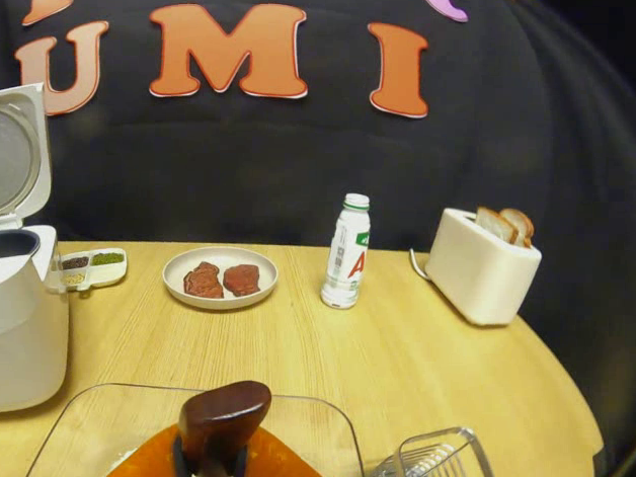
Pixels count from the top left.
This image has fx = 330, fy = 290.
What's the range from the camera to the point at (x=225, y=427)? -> 8.0 centimetres.
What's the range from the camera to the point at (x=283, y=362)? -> 37.4 centimetres.
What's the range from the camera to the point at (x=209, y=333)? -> 40.7 centimetres.
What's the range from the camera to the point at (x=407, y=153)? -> 79.7 centimetres.
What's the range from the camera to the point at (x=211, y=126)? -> 68.6 centimetres.
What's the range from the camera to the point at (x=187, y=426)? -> 7.9 centimetres.
